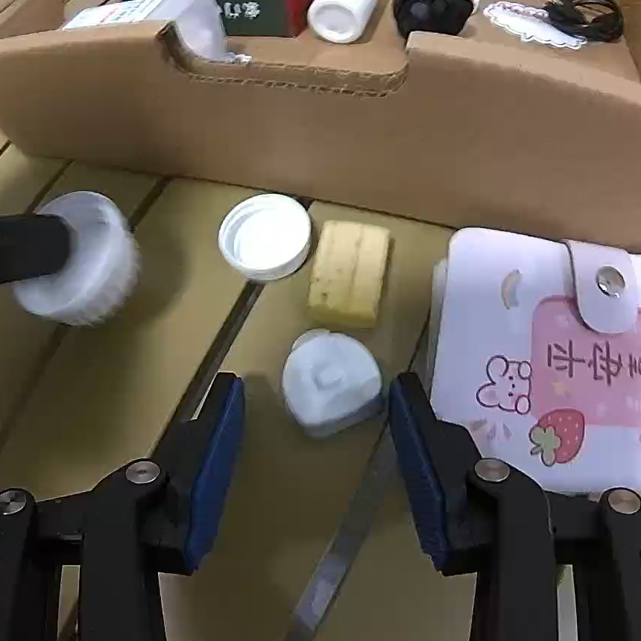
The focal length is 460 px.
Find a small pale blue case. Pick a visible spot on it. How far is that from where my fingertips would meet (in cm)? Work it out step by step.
Where the fingertips would meet: pixel (321, 393), depth ~ 12.9 cm
Small pale blue case: pixel (331, 379), depth ~ 11.8 cm
Ahead = object depth - fingertip depth = 11.8 - 12.9 = -1.1 cm
Right of the fingertips ~ 0.2 cm
Down from the fingertips ~ -0.7 cm
Distance = sqrt(ahead**2 + right**2 + down**2) = sqrt((-1.1)**2 + 0.2**2 + (-0.7)**2) = 1.3 cm
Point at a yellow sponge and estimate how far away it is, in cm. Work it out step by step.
Pixel: (349, 272)
Opposite edges: (310, 268), (386, 283)
Size in pixels = sqrt((386 - 310)**2 + (283 - 268)**2) = 77 px
Actual size ~ 2.2 cm
Distance = focal length * actual size / size in pixels = 460 * 2.2 / 77 = 13.1 cm
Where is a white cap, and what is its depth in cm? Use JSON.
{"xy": [264, 235], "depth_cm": 14.4}
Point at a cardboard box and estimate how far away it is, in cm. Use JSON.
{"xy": [399, 133], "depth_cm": 11.8}
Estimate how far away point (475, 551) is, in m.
0.060
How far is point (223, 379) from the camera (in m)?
0.109
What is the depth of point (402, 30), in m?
0.195
